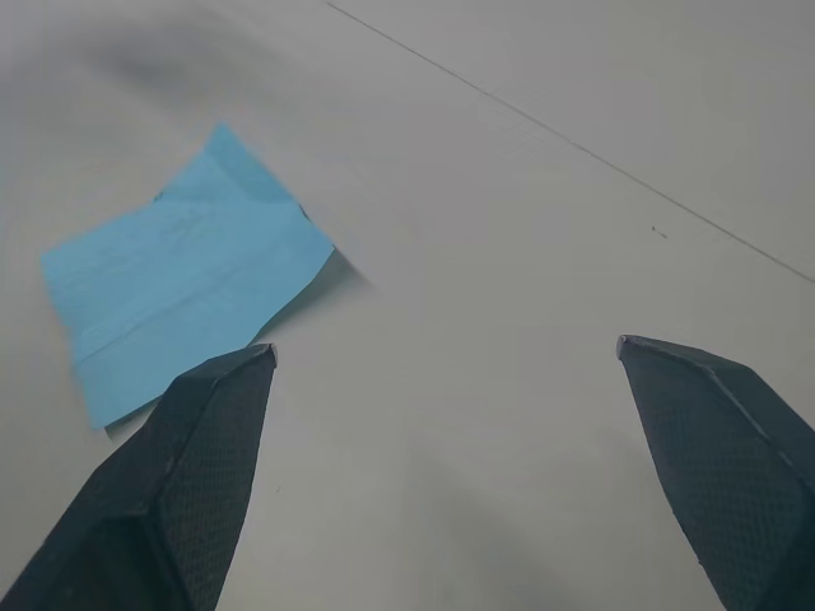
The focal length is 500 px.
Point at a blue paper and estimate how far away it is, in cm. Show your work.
Pixel: (173, 285)
Endpoints: (72, 352), (289, 194)
Apparent size = sqrt((289 - 72)**2 + (352 - 194)**2) = 268 px
Real size ~ 12.6 cm
Distance = focal length * real size / apparent size = 500 * 12.6 / 268 = 23.5 cm
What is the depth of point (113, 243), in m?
0.256
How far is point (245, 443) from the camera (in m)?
0.083
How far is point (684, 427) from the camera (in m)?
0.080
